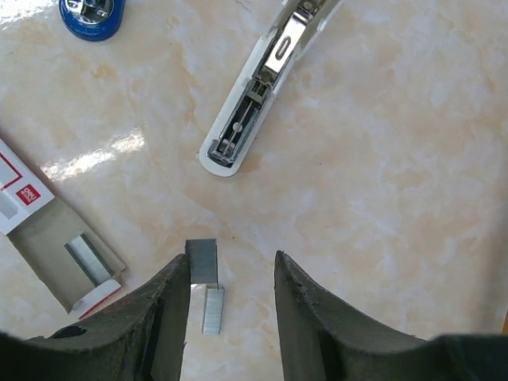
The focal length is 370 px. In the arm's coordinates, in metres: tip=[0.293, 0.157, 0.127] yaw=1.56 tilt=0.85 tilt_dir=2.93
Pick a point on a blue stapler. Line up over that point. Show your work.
Blue stapler: at (91, 10)
Spot straight below the gripper: (197, 234)
Error right in the image ≈ -0.070 m
Error up in the image ≈ 0.142 m
Image right, in the arm's axes = (cos(yaw), sin(yaw)) = (cos(1.56), sin(1.56)) = (0.011, 1.000)
Image up, in the arm's axes = (-sin(yaw), cos(yaw)) = (-1.000, 0.011)
Move = error right · image right + error up · image up = -0.070 · (0.011, 1.000) + 0.142 · (-1.000, 0.011) = (-0.143, -0.068) m
Target = tip + move = (0.293, 0.157) + (-0.143, -0.068) = (0.150, 0.089) m
Distance to move = √((-0.143)² + (-0.068)²) = 0.158 m
Already lined up (within 0.02 m)? 0.158 ≥ 0.02, so no
